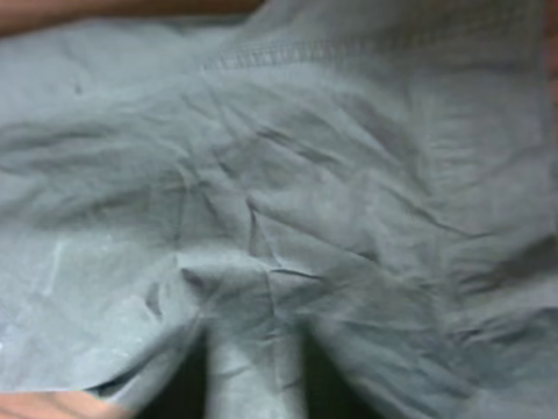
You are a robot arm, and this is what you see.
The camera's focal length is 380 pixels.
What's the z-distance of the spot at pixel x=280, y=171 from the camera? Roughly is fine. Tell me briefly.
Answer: Roughly 24cm.
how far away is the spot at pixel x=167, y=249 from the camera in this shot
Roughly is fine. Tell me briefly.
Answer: Depth: 26cm.
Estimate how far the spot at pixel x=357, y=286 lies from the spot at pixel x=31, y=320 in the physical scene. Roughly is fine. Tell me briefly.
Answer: About 25cm, straight-line.
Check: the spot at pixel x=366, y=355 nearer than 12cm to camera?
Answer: No.
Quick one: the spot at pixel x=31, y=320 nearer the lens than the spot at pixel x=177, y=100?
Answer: No.
